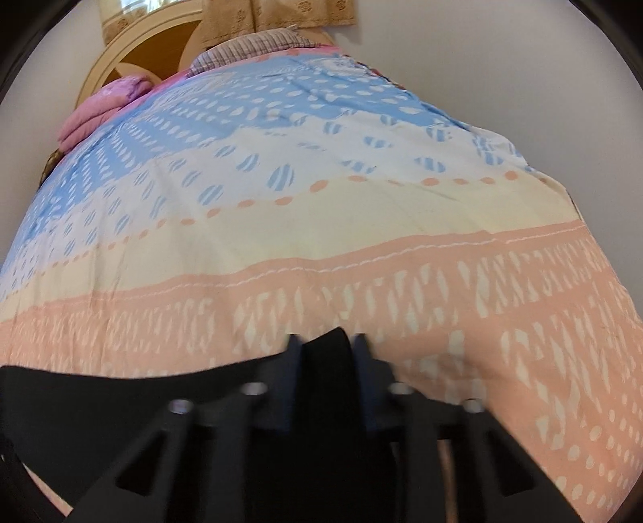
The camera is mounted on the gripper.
farther from camera: point 295,120 or point 188,414? Point 295,120 is the farther one.
Looking at this photo, what's the depth of the bedspread at 361,209? It may not be in the frame, in which case answer "unknown". 0.190 m from the camera.
